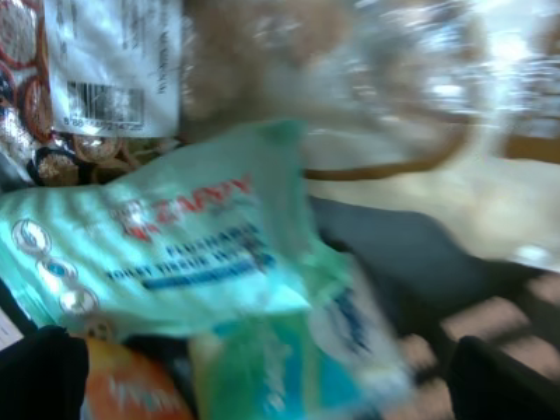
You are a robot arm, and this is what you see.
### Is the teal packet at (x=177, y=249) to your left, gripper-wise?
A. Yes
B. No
A

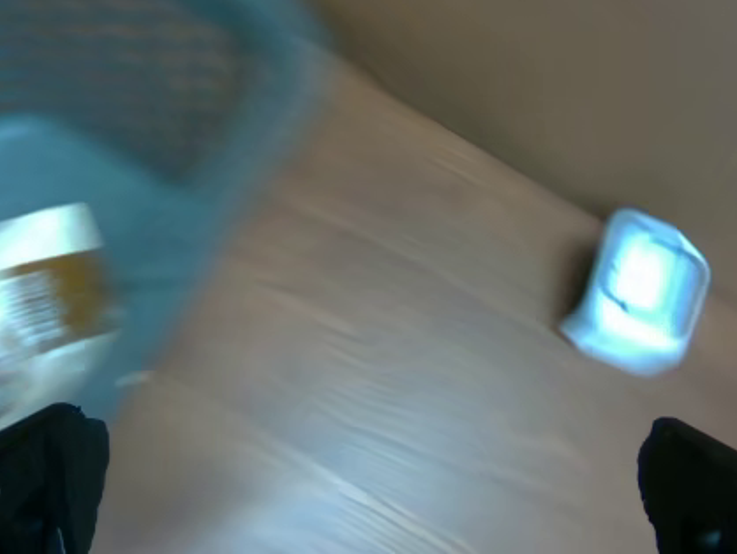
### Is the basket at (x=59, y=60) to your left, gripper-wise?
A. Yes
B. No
A

